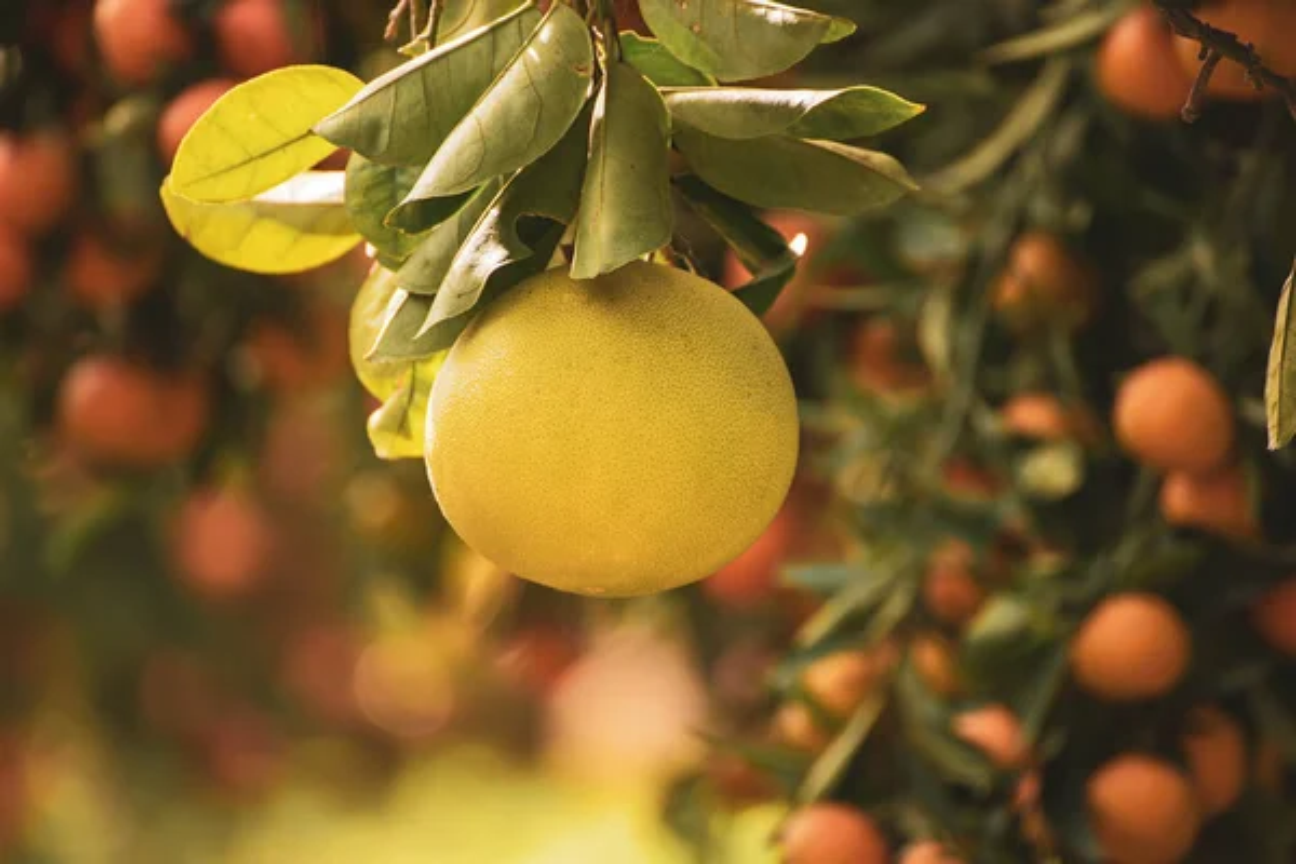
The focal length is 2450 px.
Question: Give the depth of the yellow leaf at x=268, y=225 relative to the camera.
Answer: 97.8 centimeters.

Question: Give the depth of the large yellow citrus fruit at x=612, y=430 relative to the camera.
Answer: 86.2 centimeters.

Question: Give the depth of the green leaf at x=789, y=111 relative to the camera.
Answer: 87.3 centimeters.

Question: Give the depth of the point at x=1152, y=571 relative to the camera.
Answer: 128.2 centimeters.

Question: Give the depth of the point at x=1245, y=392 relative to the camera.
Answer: 130.3 centimeters.

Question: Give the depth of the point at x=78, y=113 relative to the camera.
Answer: 141.4 centimeters.

